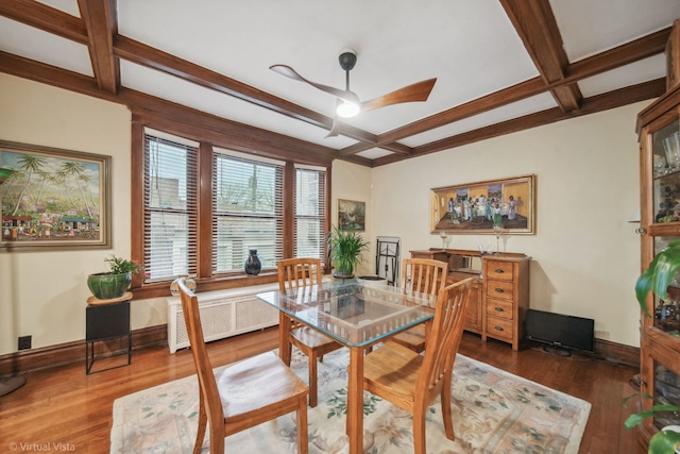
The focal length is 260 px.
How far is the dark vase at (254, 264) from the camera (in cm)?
367.0
